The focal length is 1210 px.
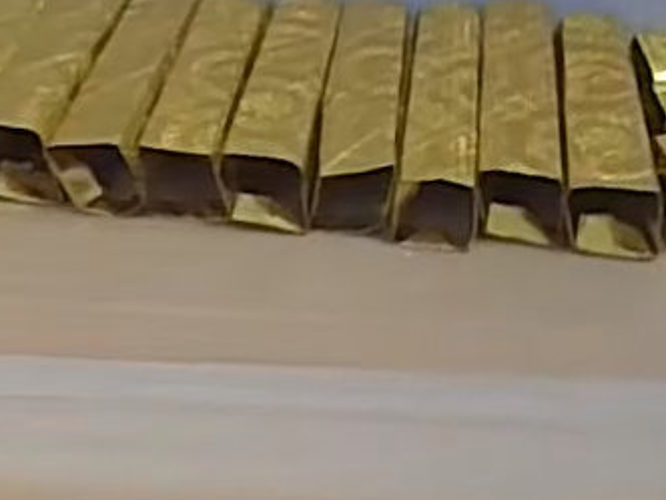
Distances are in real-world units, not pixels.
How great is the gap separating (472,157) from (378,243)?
0.042 meters

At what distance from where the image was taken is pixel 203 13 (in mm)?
481

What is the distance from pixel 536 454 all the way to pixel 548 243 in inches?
4.00

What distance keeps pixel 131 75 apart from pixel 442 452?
0.618ft

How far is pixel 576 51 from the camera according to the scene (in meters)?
0.465

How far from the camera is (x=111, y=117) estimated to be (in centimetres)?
41.2

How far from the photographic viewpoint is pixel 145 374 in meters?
0.350

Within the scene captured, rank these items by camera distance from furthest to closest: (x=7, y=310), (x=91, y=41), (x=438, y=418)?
(x=91, y=41)
(x=7, y=310)
(x=438, y=418)

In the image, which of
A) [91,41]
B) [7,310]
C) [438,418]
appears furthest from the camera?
[91,41]

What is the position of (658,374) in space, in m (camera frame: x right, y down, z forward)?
(0.098, 0.037, 0.364)

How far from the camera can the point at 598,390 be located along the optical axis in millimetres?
356

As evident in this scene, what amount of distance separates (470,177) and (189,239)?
9.8 cm

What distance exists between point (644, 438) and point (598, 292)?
0.069 metres

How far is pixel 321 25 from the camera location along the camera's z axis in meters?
0.473

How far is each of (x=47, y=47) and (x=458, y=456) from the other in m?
0.229

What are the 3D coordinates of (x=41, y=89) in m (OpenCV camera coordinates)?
(-0.103, -0.057, 0.426)

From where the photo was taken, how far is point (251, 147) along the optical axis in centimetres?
39.9

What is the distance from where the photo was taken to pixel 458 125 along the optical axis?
1.364 feet

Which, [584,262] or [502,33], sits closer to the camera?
[584,262]

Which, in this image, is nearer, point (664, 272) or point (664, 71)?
point (664, 272)

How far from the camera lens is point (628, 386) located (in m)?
0.359

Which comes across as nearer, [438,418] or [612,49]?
[438,418]

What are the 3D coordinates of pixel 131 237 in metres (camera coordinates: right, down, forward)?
(-0.069, -0.004, 0.412)
